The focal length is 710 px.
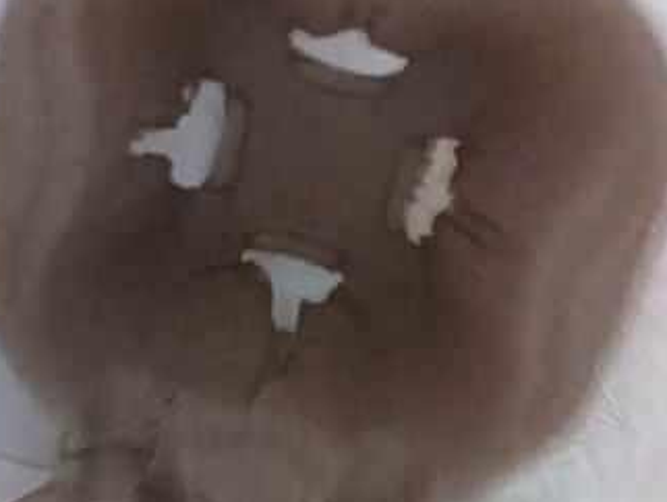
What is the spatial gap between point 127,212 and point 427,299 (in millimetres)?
49

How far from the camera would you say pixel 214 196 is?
0.351ft

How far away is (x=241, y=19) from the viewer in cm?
10.1

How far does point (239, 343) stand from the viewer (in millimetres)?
103

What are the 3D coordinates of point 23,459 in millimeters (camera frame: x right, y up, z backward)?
(-79, -53, -163)

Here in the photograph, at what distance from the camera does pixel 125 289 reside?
0.101 metres

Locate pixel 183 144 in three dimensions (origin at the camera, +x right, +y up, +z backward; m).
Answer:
(-0.023, 0.016, -0.104)

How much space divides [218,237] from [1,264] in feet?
0.114

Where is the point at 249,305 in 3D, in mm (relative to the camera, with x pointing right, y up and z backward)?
(-13, -8, -106)

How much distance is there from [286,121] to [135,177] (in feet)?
0.080

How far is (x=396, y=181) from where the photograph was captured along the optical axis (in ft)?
0.369

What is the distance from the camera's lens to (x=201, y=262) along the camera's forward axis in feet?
0.350

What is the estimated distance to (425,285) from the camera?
11.4 centimetres

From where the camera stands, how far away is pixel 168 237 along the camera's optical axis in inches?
4.12

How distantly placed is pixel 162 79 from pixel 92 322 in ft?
0.122

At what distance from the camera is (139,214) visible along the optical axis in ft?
0.337
